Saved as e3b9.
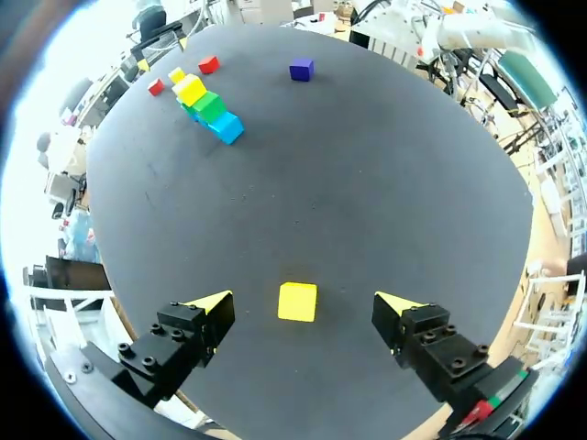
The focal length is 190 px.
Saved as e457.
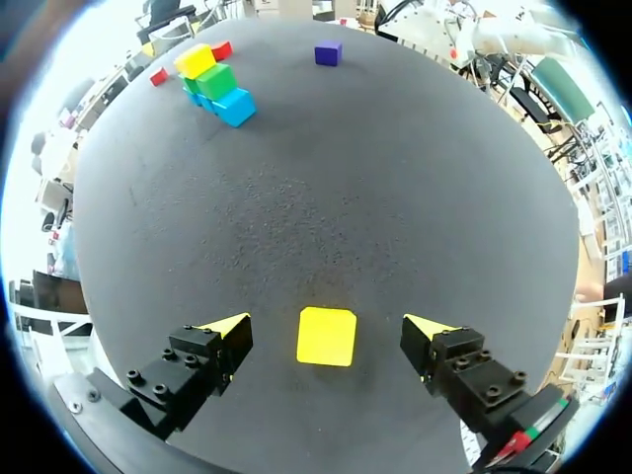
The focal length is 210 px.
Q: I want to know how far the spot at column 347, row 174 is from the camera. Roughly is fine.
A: 162 millimeters.
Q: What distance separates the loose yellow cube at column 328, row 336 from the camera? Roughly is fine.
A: 107 millimeters.
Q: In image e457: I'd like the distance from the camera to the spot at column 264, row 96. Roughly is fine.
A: 191 millimeters.
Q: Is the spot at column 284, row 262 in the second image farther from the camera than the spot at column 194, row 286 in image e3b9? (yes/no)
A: No.
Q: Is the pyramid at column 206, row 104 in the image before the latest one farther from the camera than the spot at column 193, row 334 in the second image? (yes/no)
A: Yes.
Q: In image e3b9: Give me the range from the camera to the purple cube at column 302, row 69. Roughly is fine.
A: 222 millimeters.
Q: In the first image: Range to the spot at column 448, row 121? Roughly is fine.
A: 213 millimeters.
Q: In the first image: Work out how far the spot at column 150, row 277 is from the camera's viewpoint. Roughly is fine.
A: 201 millimeters.
